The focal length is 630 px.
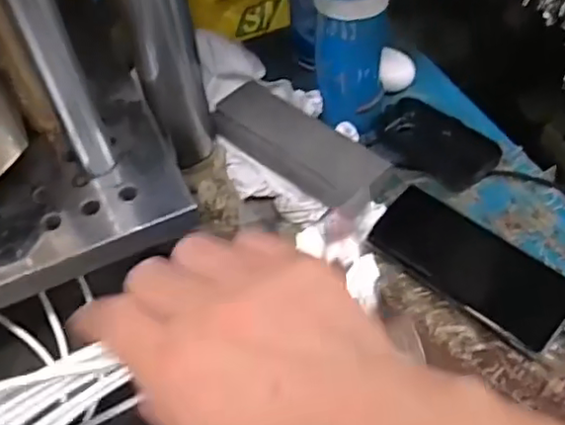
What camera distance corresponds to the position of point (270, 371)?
21.6cm

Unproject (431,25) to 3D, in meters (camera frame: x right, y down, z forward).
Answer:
(0.400, -0.503, 1.700)

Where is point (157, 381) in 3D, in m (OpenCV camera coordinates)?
(-0.044, 0.059, 0.224)

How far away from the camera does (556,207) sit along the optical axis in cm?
52.5

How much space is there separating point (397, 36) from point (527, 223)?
50.48 inches

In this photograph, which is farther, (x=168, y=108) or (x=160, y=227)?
(x=168, y=108)

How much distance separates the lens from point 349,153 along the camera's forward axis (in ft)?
1.667

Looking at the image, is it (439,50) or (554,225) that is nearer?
(554,225)

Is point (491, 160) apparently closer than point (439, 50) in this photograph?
Yes

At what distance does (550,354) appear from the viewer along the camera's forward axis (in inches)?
17.73

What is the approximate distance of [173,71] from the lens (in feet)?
1.556

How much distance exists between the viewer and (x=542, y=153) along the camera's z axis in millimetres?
1611

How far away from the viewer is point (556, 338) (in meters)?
0.453

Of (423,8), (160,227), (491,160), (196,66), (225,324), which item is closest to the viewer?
(225,324)

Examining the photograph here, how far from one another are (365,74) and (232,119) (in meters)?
0.119

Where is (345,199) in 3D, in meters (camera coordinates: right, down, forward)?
(0.049, -0.010, 0.495)

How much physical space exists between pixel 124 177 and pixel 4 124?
85 mm

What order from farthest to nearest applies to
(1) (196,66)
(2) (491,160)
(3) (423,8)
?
1. (3) (423,8)
2. (2) (491,160)
3. (1) (196,66)

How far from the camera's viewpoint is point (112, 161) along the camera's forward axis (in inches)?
16.57

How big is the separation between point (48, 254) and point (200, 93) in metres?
0.168

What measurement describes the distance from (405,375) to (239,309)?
0.218 feet

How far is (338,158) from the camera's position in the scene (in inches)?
19.74

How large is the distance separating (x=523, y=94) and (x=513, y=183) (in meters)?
1.316
